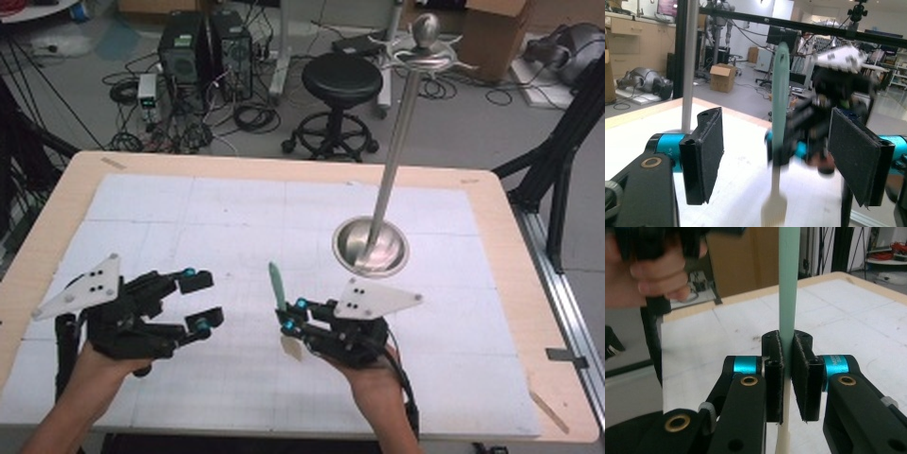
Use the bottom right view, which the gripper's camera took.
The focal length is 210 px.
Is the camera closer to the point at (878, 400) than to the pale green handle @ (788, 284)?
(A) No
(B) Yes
(B)
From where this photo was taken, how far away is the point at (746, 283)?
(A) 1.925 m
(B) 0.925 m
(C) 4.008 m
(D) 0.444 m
(A)
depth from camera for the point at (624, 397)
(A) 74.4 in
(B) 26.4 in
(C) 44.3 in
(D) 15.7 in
(C)
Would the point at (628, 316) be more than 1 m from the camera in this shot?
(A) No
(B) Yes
(B)
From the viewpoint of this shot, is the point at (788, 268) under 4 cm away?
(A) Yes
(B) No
(B)
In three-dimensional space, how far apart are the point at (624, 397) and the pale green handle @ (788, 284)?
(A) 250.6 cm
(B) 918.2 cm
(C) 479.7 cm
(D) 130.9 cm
(D)
